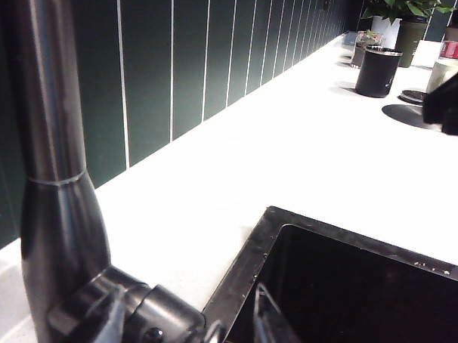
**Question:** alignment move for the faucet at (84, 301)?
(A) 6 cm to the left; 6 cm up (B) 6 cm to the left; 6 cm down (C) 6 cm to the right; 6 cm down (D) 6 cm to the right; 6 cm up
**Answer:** B

